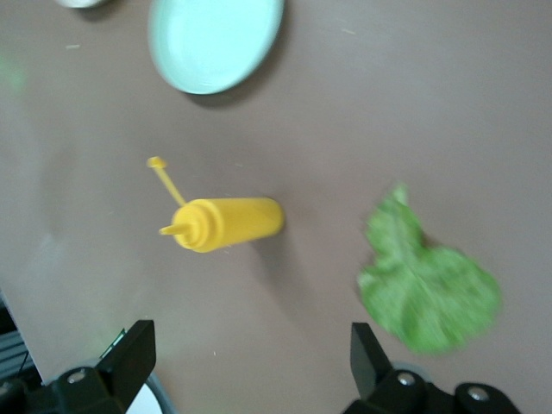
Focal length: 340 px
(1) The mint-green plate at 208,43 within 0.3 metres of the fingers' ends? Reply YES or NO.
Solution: NO
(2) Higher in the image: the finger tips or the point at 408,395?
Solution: the finger tips
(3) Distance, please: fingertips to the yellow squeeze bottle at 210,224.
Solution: 13.6 centimetres
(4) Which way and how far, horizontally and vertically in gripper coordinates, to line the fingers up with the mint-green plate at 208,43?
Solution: 8.1 centimetres left, then 24.9 centimetres up
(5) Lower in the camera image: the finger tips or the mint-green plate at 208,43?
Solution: the finger tips
